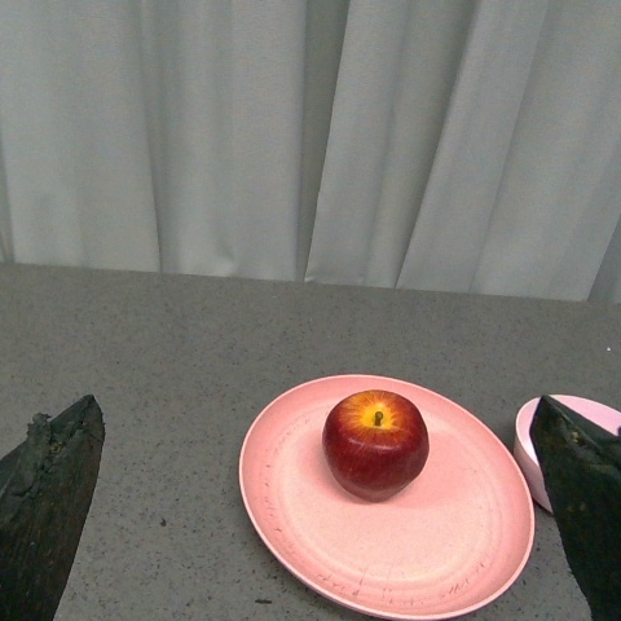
Considering the location of the plate seen at x=434, y=553, what displacement along the camera's left/right, up/down and forward/back would the apple seen at x=375, y=439 need to reach it? In meters, please. Answer: Right: 0.043 metres, down: 0.084 metres, forward: 0.000 metres
Would the robot find the apple too wide for its fingers, which open to 0.04 metres? Answer: Yep
